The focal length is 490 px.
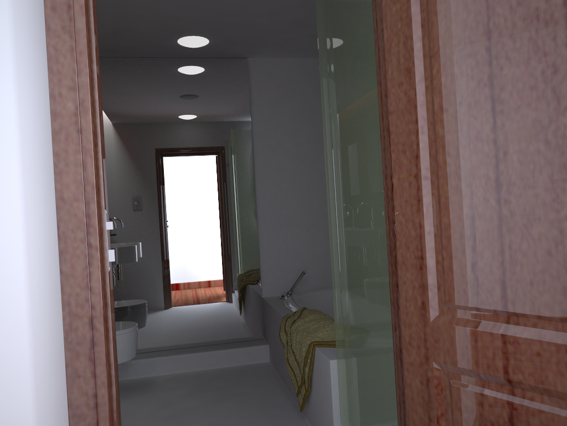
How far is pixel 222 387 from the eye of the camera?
3.17 metres

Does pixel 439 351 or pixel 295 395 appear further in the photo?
pixel 295 395

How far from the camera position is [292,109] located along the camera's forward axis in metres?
3.91

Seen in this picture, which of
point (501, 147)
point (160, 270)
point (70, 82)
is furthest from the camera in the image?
point (160, 270)

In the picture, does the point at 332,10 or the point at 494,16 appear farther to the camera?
the point at 332,10

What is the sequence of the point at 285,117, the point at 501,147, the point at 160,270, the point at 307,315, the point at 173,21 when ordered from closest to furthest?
1. the point at 501,147
2. the point at 307,315
3. the point at 173,21
4. the point at 160,270
5. the point at 285,117

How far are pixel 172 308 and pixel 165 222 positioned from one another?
0.64 meters

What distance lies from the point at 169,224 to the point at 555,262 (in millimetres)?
3097

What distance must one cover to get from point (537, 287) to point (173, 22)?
9.10 ft

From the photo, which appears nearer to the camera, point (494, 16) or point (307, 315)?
point (494, 16)

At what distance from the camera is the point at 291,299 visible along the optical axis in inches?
137

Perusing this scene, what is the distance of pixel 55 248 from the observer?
1074 millimetres

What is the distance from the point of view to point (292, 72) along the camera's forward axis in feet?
12.9

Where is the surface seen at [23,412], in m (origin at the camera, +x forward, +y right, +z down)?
(1.06, -0.56, 0.43)

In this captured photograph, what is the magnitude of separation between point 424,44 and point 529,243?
1.61 ft

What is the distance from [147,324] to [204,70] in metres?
1.96

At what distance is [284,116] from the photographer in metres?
3.90

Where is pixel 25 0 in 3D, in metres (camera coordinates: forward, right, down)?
(1.07, -0.56, -0.46)

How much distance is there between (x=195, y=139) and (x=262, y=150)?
523 millimetres

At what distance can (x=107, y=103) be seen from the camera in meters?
3.60

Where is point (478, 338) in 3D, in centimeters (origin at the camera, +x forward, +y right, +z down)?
(102, 40, 26)

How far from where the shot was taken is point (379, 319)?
1.70m

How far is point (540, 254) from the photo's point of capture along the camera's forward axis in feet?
3.00
